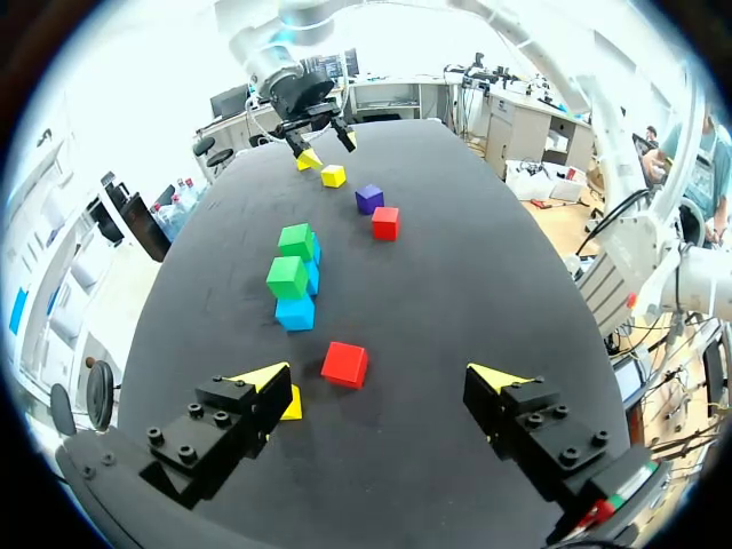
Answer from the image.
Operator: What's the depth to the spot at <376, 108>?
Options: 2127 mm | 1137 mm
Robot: 2127 mm
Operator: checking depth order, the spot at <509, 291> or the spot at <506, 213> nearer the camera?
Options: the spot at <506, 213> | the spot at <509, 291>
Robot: the spot at <509, 291>
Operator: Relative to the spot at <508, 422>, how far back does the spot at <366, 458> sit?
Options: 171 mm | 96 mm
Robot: 96 mm
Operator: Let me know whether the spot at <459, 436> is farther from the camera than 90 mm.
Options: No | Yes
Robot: Yes
